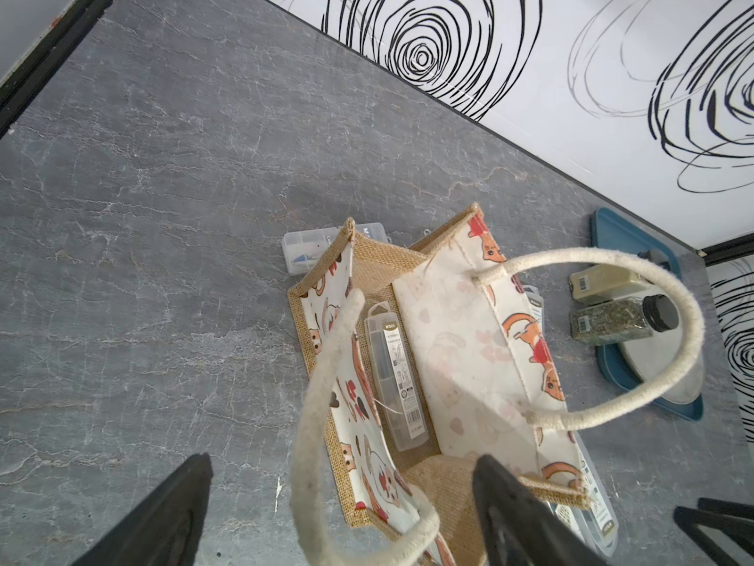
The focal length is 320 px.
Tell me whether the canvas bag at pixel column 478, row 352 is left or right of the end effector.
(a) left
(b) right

b

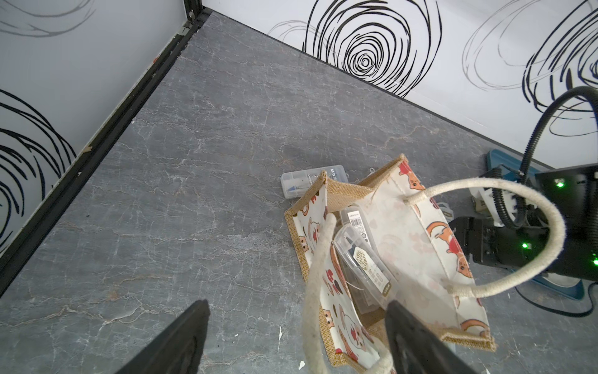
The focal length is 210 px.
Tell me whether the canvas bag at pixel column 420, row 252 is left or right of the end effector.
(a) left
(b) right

b

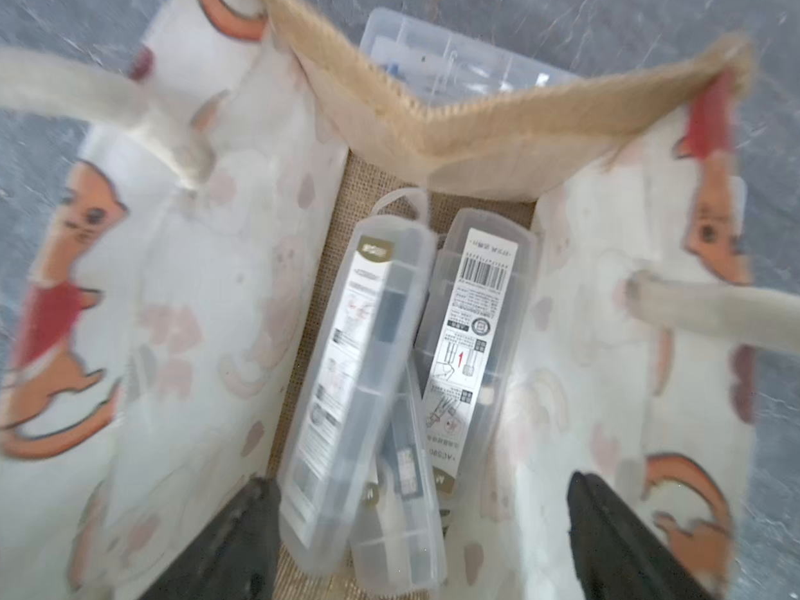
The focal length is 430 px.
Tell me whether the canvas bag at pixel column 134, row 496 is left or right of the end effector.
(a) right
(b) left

b

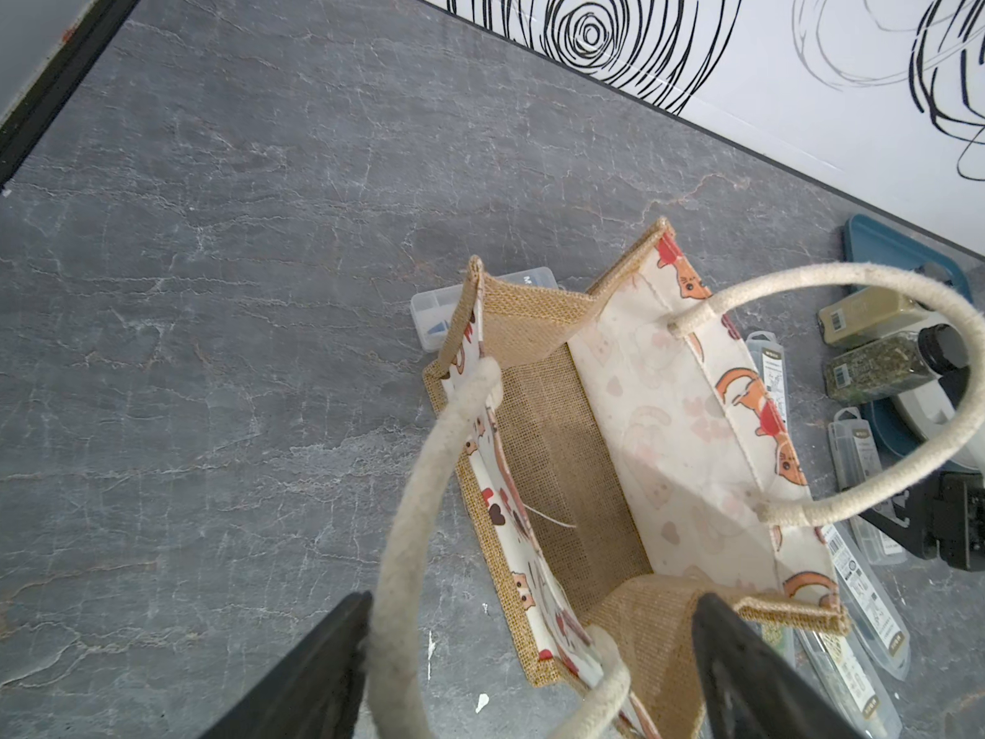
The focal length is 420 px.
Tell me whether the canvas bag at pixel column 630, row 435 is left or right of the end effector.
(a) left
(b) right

b

